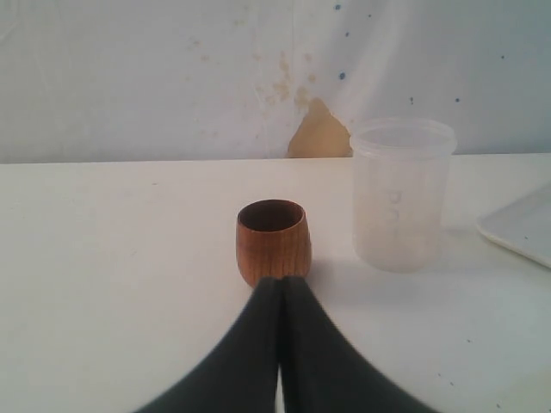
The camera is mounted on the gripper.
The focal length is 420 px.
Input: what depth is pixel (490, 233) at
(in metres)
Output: 0.484
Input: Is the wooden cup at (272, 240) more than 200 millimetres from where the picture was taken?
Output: yes
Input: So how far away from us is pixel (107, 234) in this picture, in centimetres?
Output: 54.3
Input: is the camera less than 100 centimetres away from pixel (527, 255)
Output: yes
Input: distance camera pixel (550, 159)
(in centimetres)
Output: 67.9
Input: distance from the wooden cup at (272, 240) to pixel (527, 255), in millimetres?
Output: 280
